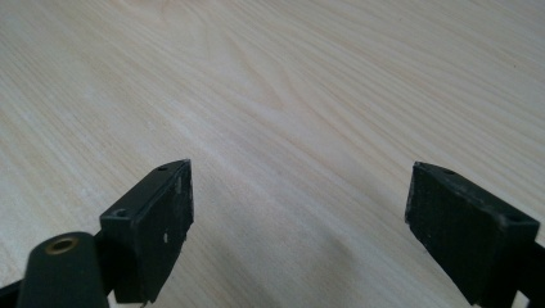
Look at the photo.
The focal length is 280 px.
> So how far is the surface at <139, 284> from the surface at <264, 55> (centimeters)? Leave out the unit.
14.7
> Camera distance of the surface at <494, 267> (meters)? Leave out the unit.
0.064
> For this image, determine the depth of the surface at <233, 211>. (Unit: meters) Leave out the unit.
0.123
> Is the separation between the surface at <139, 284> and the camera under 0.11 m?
Yes.
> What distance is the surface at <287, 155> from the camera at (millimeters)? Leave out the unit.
141
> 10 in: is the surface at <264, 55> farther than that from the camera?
No.
